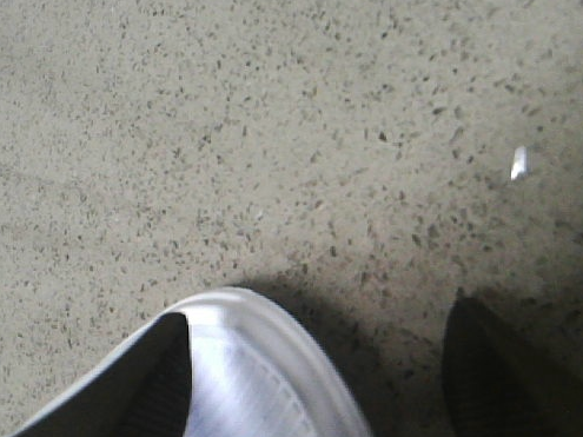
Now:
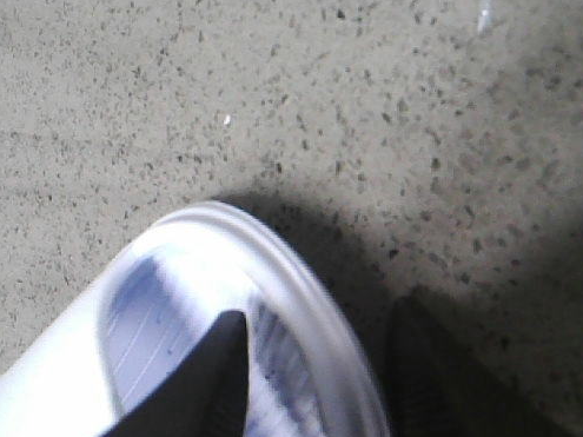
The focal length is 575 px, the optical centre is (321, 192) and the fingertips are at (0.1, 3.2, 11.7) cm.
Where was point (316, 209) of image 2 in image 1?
[336, 315]
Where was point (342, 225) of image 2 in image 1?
[360, 336]
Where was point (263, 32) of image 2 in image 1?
[306, 138]
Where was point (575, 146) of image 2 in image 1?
out of view
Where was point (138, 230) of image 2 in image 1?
[153, 305]
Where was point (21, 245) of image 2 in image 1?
[28, 300]
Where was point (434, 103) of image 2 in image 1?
[463, 234]
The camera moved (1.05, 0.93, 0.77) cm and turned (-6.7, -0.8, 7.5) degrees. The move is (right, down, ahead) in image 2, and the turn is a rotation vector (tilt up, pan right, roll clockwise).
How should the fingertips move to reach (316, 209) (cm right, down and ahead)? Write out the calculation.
In image 1: (336, 315)
Lens distortion: small
Without the rotation = (336, 315) rotated by (6.7, 0.8, -7.5) degrees = (355, 243)
Disparity in x = 355 − 316 = 39 px
Pixels from centre = 355 − 321 = 34 px
Depth = (focal length × move right − pixels from centre × move ahead) / disparity = (575 × 1.05 − 34 × 0.77) / 39 = (603.75 − 26.18) / 39 = 577.57 / 39 = 14.8 cm
Right of the camera = (x − centre x) × depth / focal length = (316 − 321) × 14.8 / 575 = -0.1 cm
Down from the camera = (y − centre y) × depth / focal length = (209 − 192) × 14.8 / 575 = 0.4 cm
From the fingertips = (right, down, depth) − fingertips = (-0.1, 0.4, 14.8) − (0.1, 3.2, 11.7) = (-0.2, -2.8, 3.1) cm
Between the fingers? no
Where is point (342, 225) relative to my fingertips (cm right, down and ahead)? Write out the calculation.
In image 1: (360, 336)
Lens distortion: small
Without the rotation = (360, 336) rotated by (6.7, 0.8, -7.5) degrees = (381, 260)
Disparity in x = 381 − 342 = 39 px
Pixels from centre = 381 − 321 = 60 px
Depth = (focal length × move right − pixels from centre × move ahead) / disparity = (575 × 1.05 − 60 × 0.77) / 39 = (603.75 − 46.2) / 39 = 557.55 / 39 = 14.3 cm
Right of the camera = (x − centre x) × depth / focal length = (342 − 321) × 14.3 / 575 = 0.5 cm
Down from the camera = (y − centre y) × depth / focal length = (225 − 192) × 14.3 / 575 = 0.8 cm
From the fingertips = (right, down, depth) − fingertips = (0.5, 0.8, 14.3) − (0.1, 3.2, 11.7) = (0.4, -2.4, 2.6) cm
Between the fingers? no
